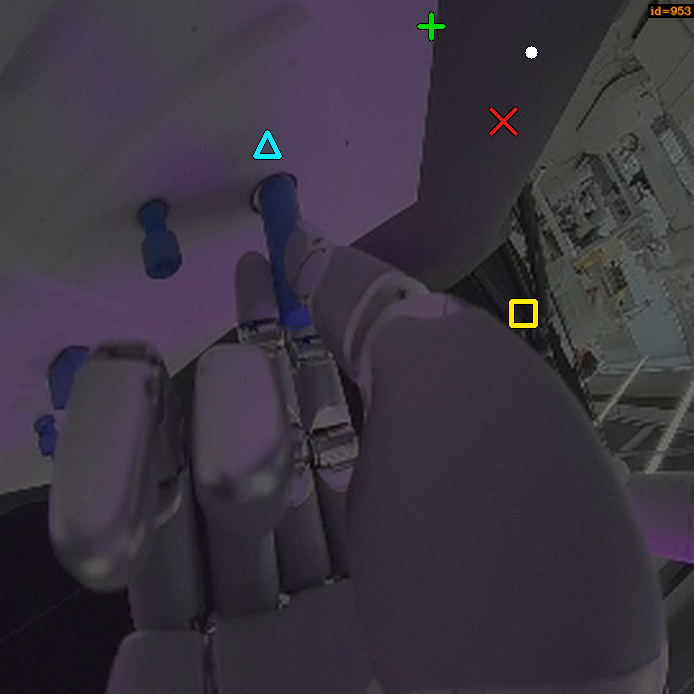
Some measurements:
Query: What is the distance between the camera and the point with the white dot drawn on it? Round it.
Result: 0.15 meters.
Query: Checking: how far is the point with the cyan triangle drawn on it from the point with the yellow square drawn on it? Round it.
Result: 0.68 meters.
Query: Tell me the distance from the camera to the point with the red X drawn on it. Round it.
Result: 0.21 meters.
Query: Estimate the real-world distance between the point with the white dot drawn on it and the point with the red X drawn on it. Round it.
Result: 0.06 meters.
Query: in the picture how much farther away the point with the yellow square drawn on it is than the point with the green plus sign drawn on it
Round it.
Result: 0.55 meters.
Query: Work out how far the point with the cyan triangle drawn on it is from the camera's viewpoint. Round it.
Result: 0.13 meters.
